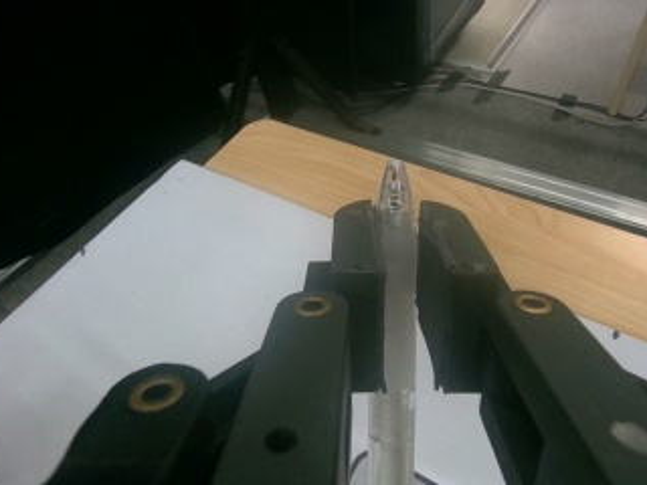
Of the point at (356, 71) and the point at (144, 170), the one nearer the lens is the point at (144, 170).
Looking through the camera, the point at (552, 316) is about 0.07 m away.
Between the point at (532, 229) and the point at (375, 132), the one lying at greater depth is the point at (375, 132).
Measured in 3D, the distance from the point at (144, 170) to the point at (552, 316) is 1.32 m.
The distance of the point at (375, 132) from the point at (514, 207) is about 1.15 m.
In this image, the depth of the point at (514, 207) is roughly 0.36 m.
